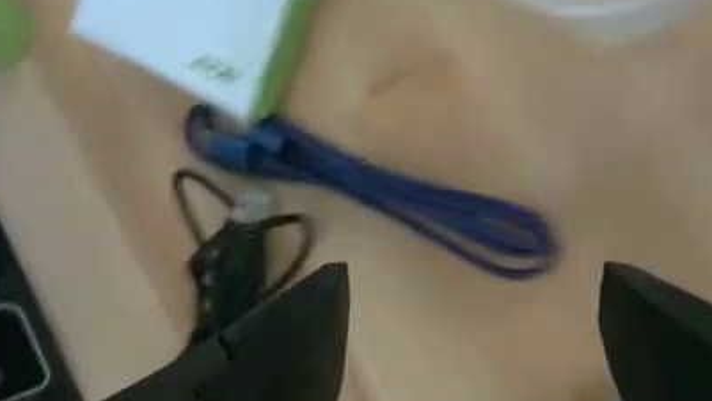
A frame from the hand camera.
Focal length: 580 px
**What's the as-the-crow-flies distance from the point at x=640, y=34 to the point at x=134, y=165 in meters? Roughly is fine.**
0.20 metres

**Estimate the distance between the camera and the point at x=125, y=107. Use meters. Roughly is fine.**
0.26 metres

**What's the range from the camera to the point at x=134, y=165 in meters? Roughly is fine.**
0.26 metres

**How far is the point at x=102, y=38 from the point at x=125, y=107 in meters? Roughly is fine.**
0.03 metres

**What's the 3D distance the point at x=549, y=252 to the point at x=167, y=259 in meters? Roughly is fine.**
0.16 metres

